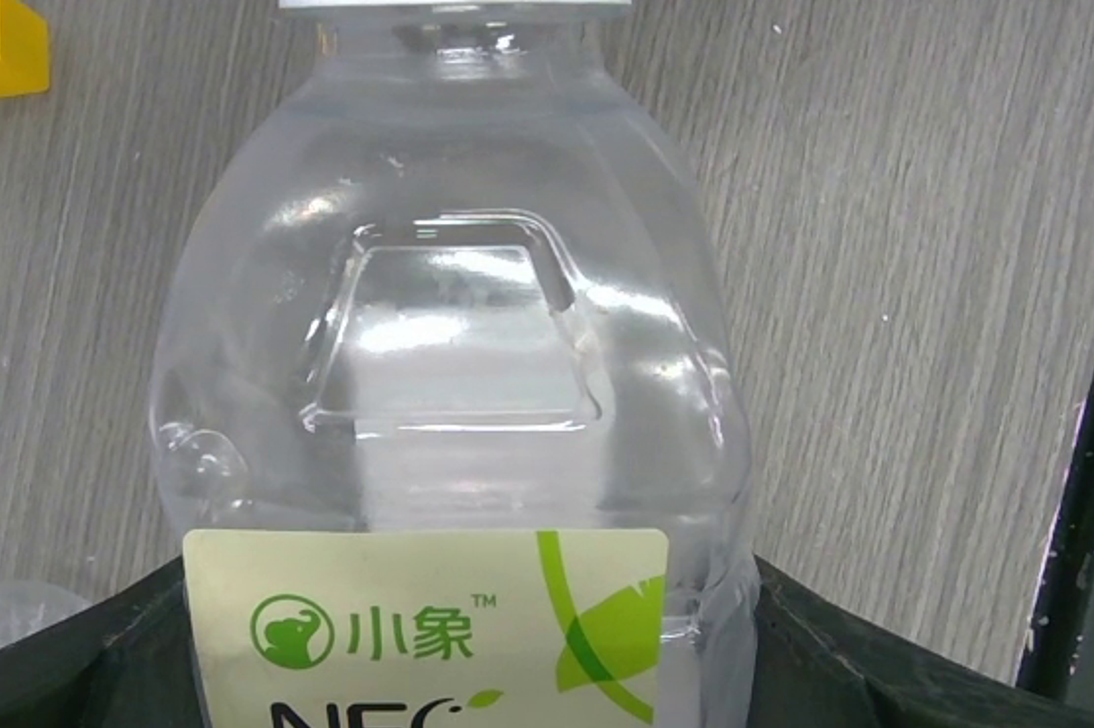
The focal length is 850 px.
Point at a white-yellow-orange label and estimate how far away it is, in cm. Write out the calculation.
Pixel: (427, 662)
Edge pixels: (213, 724), (650, 724)
Apparent size = 650 - 213 = 437 px
True size ≈ 5.0 cm
Distance = focal length * true size / apparent size = 850 * 5.0 / 437 = 9.7 cm
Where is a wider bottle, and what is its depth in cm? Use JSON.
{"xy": [449, 429], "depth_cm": 8.6}
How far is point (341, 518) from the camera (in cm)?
8.8
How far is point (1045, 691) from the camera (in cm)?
23.9
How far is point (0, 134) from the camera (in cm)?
30.3
